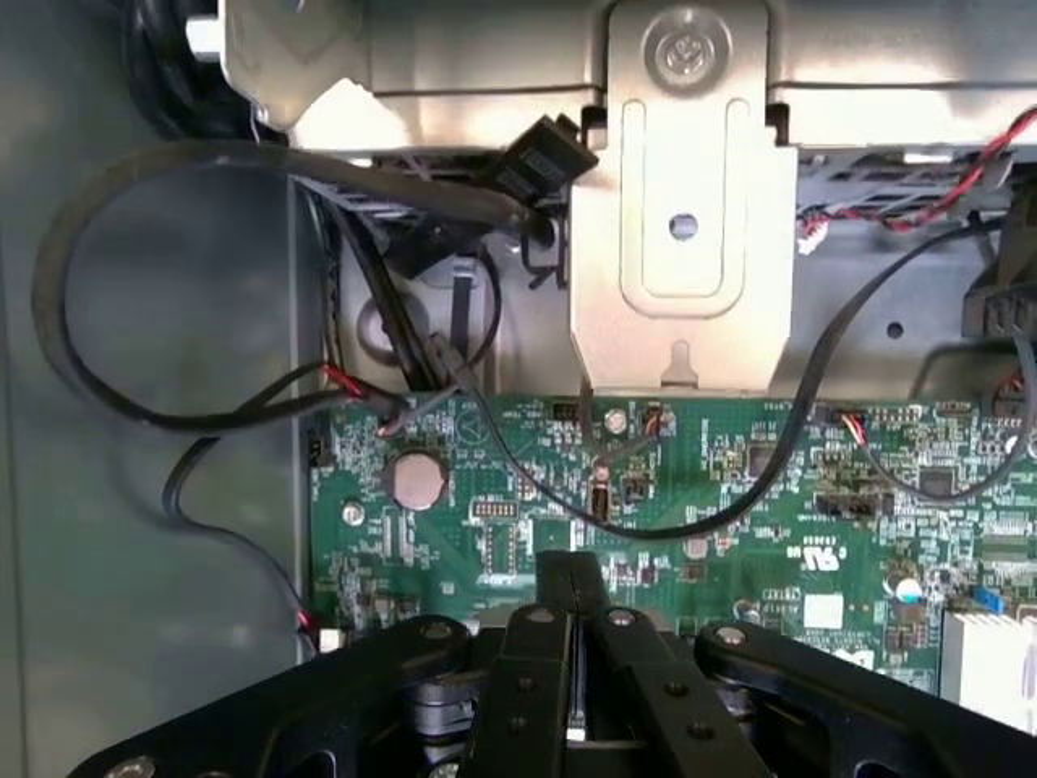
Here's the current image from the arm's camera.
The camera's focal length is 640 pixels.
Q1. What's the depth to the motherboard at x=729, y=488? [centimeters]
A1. 22.5 centimeters

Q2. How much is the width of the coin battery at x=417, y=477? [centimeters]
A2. 2.2 centimeters

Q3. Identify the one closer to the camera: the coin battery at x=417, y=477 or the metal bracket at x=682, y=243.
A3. the metal bracket

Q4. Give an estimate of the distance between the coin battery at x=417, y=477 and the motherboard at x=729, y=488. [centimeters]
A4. 11.1 centimeters

